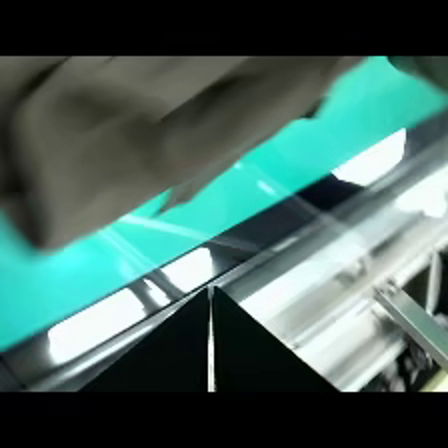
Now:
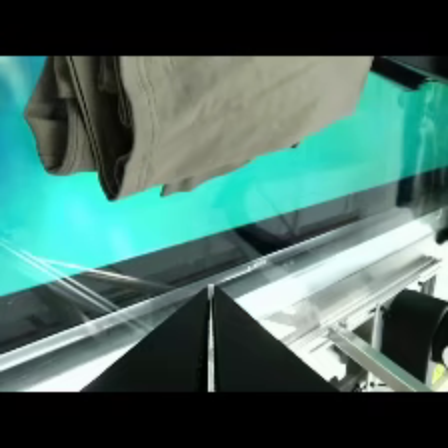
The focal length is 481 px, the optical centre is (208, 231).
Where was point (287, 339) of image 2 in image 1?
[327, 304]
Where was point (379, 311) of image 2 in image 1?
[436, 257]
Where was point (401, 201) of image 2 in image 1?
out of view
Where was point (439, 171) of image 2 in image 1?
out of view
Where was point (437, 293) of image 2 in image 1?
out of view
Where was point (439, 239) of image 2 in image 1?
out of view
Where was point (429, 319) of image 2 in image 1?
out of view
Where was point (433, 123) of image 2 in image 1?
out of view
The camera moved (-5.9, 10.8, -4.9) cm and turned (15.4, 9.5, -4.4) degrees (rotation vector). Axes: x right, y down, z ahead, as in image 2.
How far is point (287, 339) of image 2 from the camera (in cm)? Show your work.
Same point in image 1: (327, 304)
Lens distortion: small
With the camera's turn undone = (327, 304) rotated by (-15.4, -9.5, 4.4) degrees = (240, 448)
Shift in y = 448 − 339 = 109 px
Pixels from centre = 448 − 231 = 217 px
Depth = (focal length × move down − pixels from centre × move ahead) ÷ shift = (481 × 10.8 − 217 × (-4.9)) ÷ 109 = (5194.8 − (-1063.3)) ÷ 109 = 6258.1 ÷ 109 = 57.4 cm
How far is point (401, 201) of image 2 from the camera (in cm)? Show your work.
Same point in image 1: out of view, so can't triangulate
Depth by eye ≈ 73.6 cm
